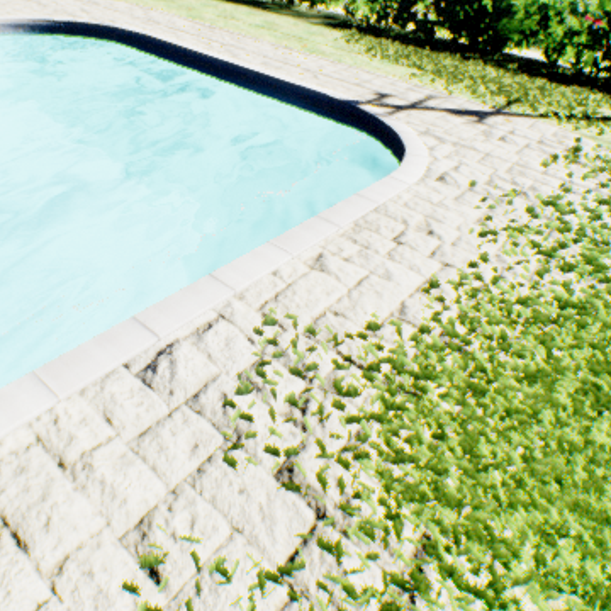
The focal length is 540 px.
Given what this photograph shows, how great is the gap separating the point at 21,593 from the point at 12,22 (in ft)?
40.8

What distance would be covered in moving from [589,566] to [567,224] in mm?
4325

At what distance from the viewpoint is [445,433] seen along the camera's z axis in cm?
375

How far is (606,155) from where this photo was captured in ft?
29.9

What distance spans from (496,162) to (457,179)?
1.17 m

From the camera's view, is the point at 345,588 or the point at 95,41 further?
the point at 95,41

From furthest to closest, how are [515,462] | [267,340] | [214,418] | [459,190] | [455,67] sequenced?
[455,67]
[459,190]
[267,340]
[515,462]
[214,418]

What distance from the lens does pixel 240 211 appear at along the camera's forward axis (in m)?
11.8

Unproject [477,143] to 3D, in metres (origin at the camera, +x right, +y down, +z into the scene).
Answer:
(2.64, -2.58, 8.71)

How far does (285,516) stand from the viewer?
3.11 m

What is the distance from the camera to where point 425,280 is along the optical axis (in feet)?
17.2

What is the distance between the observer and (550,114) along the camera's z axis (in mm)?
10873

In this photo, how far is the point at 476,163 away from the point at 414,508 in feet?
19.4

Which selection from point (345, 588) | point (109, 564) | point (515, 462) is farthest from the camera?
point (515, 462)

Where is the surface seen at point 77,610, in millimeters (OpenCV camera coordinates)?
(-1028, 1327, 2517)

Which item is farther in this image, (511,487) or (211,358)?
(211,358)

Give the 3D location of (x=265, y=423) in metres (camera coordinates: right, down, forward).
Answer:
(-0.28, 0.71, 3.55)

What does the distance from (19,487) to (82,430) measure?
1.49 feet

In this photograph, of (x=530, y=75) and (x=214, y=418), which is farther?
(x=530, y=75)

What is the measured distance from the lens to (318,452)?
3.48m

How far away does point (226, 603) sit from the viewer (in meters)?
2.71

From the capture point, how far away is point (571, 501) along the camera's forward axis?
3.52 meters

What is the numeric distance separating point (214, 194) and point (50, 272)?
15.7 ft
